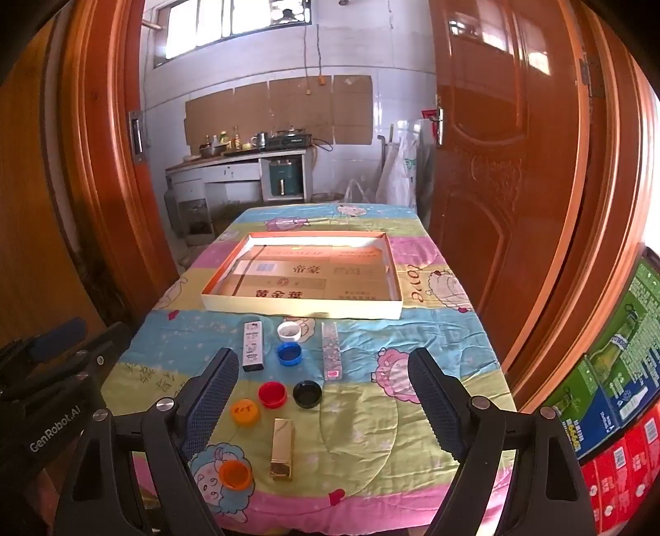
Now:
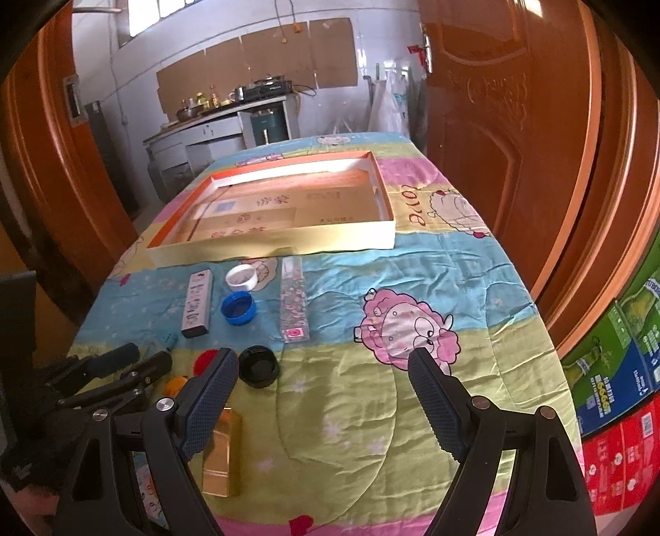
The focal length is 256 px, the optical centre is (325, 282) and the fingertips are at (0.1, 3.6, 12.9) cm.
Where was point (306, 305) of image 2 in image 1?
[340, 356]
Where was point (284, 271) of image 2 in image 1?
[323, 331]
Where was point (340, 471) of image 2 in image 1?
[362, 459]
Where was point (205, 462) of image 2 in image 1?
[273, 454]
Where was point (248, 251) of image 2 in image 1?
[291, 311]
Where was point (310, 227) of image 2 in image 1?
[341, 301]
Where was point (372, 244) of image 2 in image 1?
[384, 315]
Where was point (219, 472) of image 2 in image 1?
[283, 460]
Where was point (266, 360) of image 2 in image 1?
[311, 391]
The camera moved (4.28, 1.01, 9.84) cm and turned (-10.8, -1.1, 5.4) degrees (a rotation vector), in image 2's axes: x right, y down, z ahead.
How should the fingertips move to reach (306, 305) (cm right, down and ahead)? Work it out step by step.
Match in image 1: (340, 356)
Lens distortion: small
Without the rotation = (340, 356) rotated by (10.8, 1.1, -5.4) degrees = (349, 304)
Disparity in x = 349 − 306 = 43 px
Pixels from centre = 349 − 325 = 24 px
Depth = (focal length × move right − pixels from centre × move ahead) / disparity = (256 × 4.28 − 24 × 9.84) / 43 = (1095.68 − 236.16) / 43 = 859.52 / 43 = 20.0 cm
Right of the camera = (x − centre x) × depth / focal length = (306 − 325) × 20.0 / 256 = -1.5 cm
Down from the camera = (y − centre y) × depth / focal length = (305 − 282) × 20.0 / 256 = 1.8 cm
From the fingertips = (right, down, depth) − fingertips = (-1.5, 1.8, 20.0) − (0.1, 3.6, 12.9) = (-1.6, -1.8, 7.1) cm
If I closed now, would that point be between the fingertips? no
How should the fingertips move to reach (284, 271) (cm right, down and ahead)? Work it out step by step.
Match in image 1: (323, 331)
Lens distortion: small
Without the rotation = (323, 331) rotated by (10.8, 1.1, -5.4) degrees = (330, 282)
Disparity in x = 330 − 284 = 46 px
Pixels from centre = 330 − 325 = 5 px
Depth = (focal length × move right − pixels from centre × move ahead) / disparity = (256 × 4.28 − 5 × 9.84) / 46 = (1095.68 − 49.2) / 46 = 1046.48 / 46 = 22.7 cm
Right of the camera = (x − centre x) × depth / focal length = (284 − 325) × 22.7 / 256 = -3.6 cm
Down from the camera = (y − centre y) × depth / focal length = (271 − 282) × 22.7 / 256 = -1.0 cm
From the fingertips = (right, down, depth) − fingertips = (-3.6, -1.0, 22.7) − (0.1, 3.6, 12.9) = (-3.7, -4.6, 9.8) cm
If I closed now, would that point be between the fingertips? no
